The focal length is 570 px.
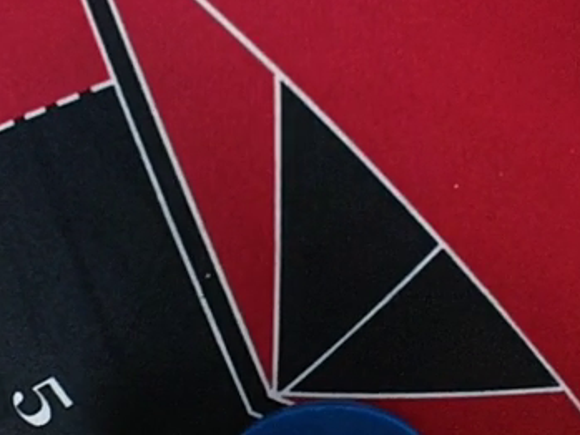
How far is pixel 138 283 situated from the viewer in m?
0.104

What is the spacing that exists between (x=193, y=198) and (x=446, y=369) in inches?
2.27

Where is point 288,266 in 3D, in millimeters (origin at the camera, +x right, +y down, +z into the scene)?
(0, 9, 103)

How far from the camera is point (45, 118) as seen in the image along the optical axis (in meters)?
0.102

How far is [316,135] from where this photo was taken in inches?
3.96

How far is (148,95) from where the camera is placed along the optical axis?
101 millimetres

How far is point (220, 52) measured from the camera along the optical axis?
10.0cm

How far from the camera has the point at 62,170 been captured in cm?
10.3

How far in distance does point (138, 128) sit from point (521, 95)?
2.82 inches

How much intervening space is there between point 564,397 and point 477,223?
0.042 m

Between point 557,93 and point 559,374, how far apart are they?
5.4cm

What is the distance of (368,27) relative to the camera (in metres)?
0.099

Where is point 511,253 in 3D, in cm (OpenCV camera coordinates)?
(4.2, 0.7, 10.1)

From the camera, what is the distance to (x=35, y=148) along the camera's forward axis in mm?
102

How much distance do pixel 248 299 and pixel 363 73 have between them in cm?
4.6

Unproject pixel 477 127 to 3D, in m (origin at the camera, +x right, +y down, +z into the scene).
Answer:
(0.035, -0.016, 0.100)

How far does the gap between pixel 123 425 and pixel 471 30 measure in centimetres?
10.2

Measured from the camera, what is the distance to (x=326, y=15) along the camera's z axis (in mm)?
99
